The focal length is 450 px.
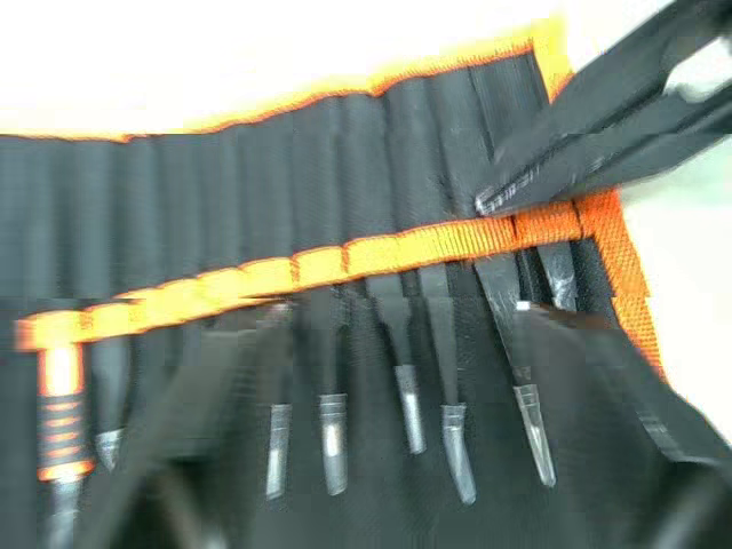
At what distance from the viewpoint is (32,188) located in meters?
0.151

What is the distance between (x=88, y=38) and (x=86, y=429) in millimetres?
140

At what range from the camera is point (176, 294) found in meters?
0.122

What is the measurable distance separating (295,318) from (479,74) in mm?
91

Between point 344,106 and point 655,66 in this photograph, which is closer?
point 655,66

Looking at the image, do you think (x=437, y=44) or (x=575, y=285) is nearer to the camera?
(x=575, y=285)

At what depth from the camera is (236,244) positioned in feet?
0.404

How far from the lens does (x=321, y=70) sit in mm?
146

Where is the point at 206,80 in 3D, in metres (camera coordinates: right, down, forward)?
(-0.054, -0.065, 0.152)

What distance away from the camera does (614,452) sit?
0.210 feet

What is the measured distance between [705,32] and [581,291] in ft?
0.210

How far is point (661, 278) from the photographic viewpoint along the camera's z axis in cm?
11.6

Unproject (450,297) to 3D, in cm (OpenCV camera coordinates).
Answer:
(2.1, 0.6, 11.3)

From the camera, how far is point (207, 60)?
0.153m

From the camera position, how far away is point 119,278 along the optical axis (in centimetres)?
12.6

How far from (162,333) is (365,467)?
0.063 meters

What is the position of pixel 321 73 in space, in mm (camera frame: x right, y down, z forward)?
(-14, -65, 145)

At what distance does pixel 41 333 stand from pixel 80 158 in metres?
0.064

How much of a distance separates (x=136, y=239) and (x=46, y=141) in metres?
0.064

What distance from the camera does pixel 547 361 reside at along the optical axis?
0.277 feet
